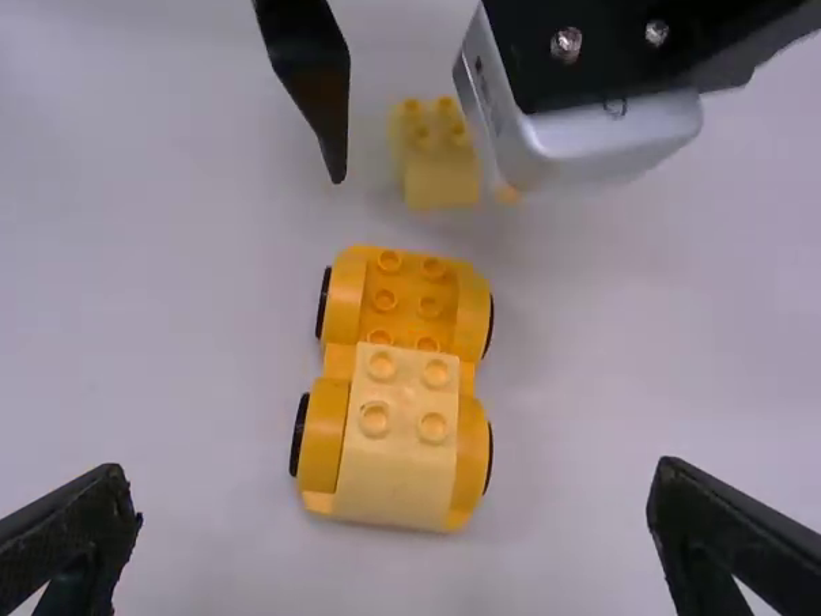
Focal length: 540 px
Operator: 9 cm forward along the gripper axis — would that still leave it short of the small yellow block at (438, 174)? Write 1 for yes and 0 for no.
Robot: 1
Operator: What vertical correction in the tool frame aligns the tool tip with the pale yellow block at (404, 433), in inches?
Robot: Down by 1.1 in.
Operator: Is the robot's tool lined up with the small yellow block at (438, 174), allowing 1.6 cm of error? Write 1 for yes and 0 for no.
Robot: 0
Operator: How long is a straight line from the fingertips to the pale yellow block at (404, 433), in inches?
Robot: 2.2 in.
